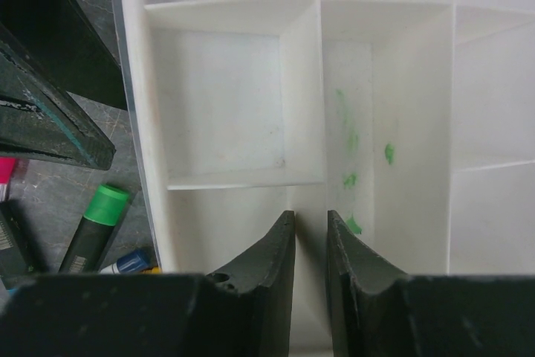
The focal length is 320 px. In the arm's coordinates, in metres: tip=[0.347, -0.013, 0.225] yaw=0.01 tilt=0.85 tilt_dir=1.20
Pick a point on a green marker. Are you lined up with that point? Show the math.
Green marker: pixel (91, 239)
Going straight down, the gripper lands at: (310, 215)
Offset right in the image: about -0.131 m
Offset up in the image: about -0.055 m
Image right, in the arm's axes = (cos(yaw), sin(yaw)) = (cos(0.01), sin(0.01)) = (1.000, 0.010)
Image up, in the arm's axes = (-sin(yaw), cos(yaw)) = (-0.010, 1.000)
Move = offset right * image right + offset up * image up = -0.131 * (1.000, 0.010) + (-0.055) * (-0.010, 1.000) = (-0.130, -0.056) m
Target = tip + move = (0.347, -0.013) + (-0.130, -0.056) = (0.217, -0.069) m
Length of the move = sqrt((-0.130)^2 + (-0.056)^2) = 0.142 m
Lined up (within 0.02 m)? 0.142 >= 0.02, so no
